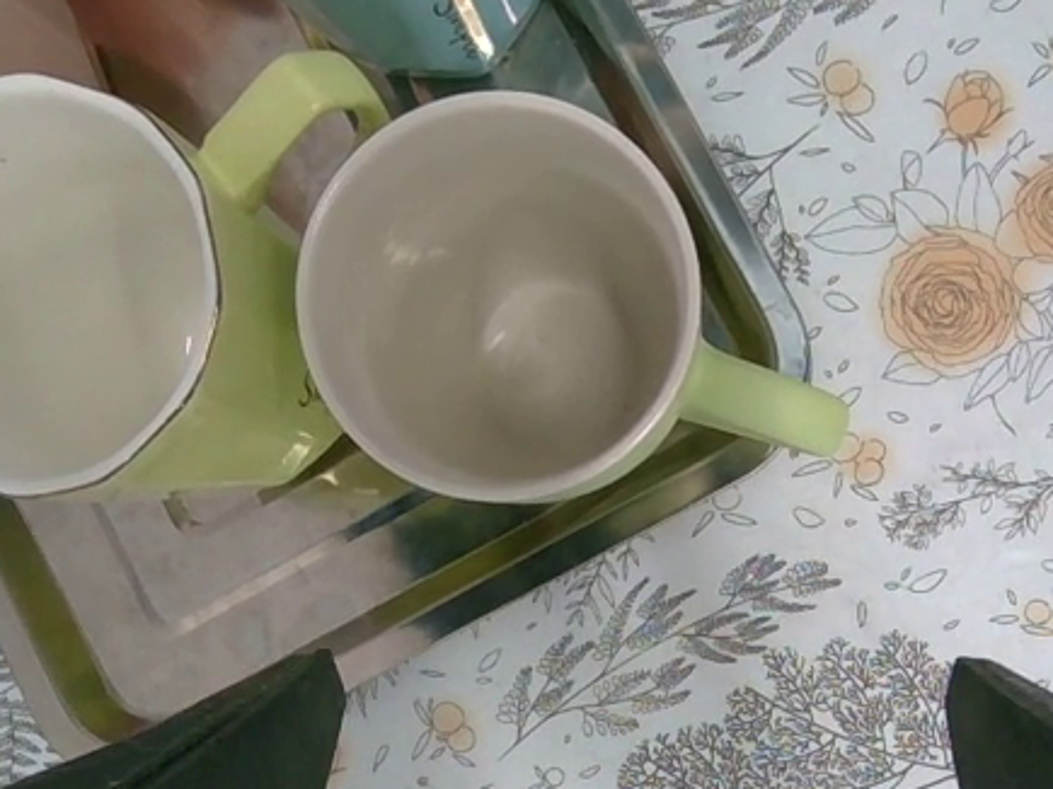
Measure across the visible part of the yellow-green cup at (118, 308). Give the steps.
Physical size: about 7.7 cm
Edge pixels: (102, 95), (133, 491)
Size in pixels = sqrt((133 - 102)^2 + (491 - 95)^2) = 397 px
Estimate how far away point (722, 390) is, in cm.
21.6
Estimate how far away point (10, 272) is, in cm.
24.2
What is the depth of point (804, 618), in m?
0.303
